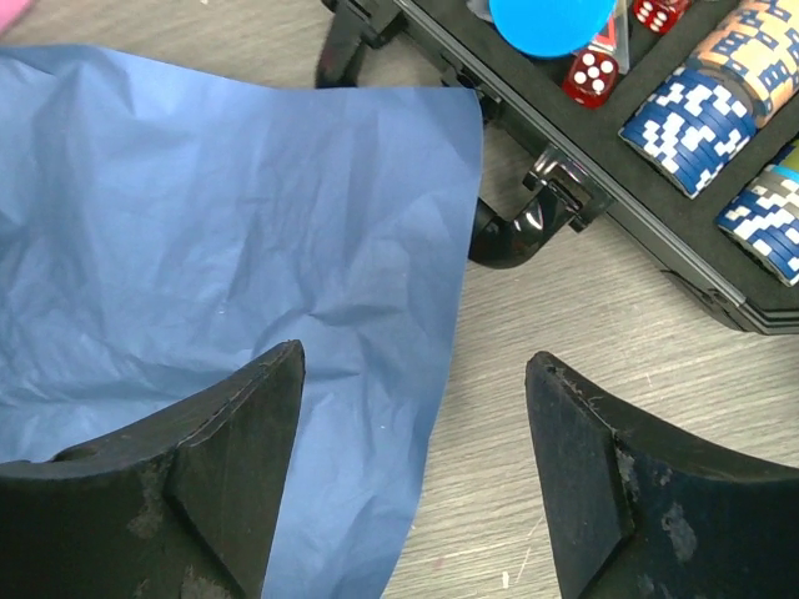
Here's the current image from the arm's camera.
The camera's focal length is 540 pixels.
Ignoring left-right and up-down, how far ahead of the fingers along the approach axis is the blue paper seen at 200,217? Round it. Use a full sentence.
In the pointing direction, the distance still to close between the jaws and the blue paper seen at 200,217 is 4 inches.
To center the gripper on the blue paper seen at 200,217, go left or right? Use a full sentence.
Relative to my fingers, the blue paper seen at 200,217 is on my left.
